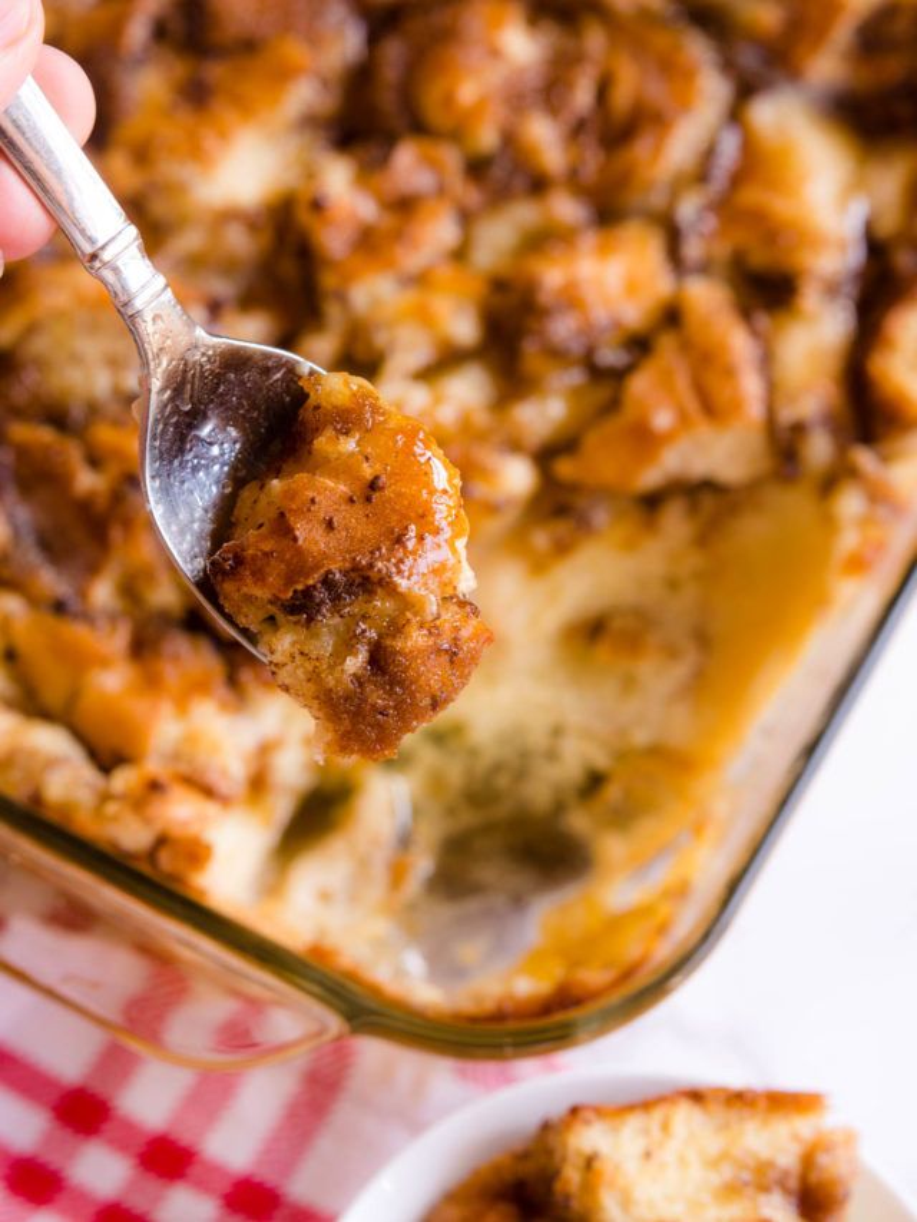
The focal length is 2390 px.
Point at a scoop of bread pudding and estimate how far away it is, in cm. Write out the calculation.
Pixel: (356, 569)
Edges: (330, 374), (378, 758)
Span in the image = √((378 - 330)² + (758 - 374)²) = 387 px
Real span ≈ 5.2 cm
Distance from the camera = focal length · real span / span in the image = 2390 · 5.2 / 387 = 32.1 cm
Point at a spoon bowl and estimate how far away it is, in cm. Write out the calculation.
Pixel: (209, 437)
Edges: (207, 609), (224, 340)
Span in the image = √((224 - 207)² + (609 - 340)²) = 270 px
Real span ≈ 3.9 cm
Distance from the camera = focal length · real span / span in the image = 2390 · 3.9 / 270 = 34.5 cm
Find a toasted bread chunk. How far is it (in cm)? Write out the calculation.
Pixel: (671, 1163)
Edges: (433, 1209), (854, 1149)
Span in the image = √((854 - 433)² + (1209 - 1149)²) = 425 px
Real span ≈ 6.8 cm
Distance from the camera = focal length · real span / span in the image = 2390 · 6.8 / 425 = 38.2 cm
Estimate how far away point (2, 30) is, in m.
0.31
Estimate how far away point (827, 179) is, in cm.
44.4
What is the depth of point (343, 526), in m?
0.32
